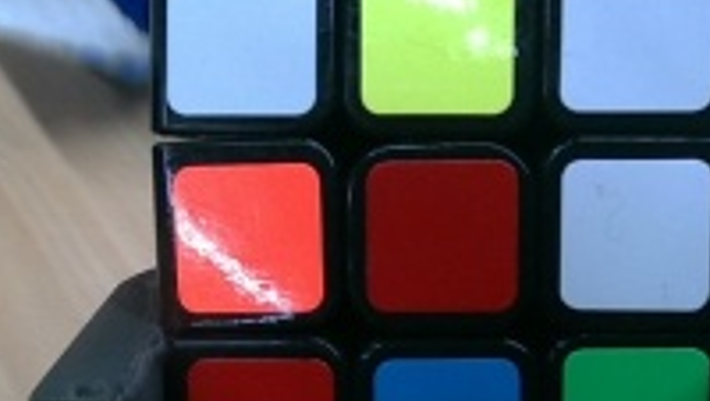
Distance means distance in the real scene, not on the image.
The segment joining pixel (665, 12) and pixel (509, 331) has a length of 3.6 centimetres.
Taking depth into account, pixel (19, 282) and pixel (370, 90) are 14.4 centimetres apart.
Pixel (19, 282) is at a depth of 19.1 centimetres.
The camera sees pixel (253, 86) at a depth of 7.9 centimetres.
